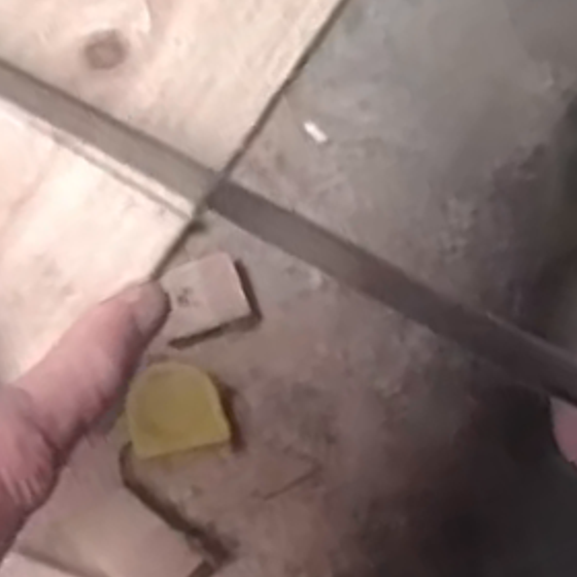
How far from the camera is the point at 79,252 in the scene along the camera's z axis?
0.40 meters

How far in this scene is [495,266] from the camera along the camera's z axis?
0.95 metres

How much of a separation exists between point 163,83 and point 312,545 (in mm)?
495

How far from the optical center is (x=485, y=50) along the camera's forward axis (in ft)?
3.22

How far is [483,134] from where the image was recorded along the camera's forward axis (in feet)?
3.17

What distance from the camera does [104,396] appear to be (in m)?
0.38

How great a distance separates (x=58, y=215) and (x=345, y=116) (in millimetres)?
575

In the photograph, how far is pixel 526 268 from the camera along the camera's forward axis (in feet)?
3.12

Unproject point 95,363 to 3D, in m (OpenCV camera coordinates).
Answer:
(-0.050, 0.020, 0.377)

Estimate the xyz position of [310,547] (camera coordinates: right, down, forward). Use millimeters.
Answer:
(13, 156, 869)

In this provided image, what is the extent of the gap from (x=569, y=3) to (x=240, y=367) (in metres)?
0.34

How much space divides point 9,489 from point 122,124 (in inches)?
4.65

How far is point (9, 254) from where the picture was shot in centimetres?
40.1

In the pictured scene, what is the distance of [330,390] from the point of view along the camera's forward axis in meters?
0.90

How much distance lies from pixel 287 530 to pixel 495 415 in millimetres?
147

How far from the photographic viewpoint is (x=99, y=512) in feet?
2.78

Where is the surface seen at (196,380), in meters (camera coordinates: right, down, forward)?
(-0.056, 0.056, 0.875)
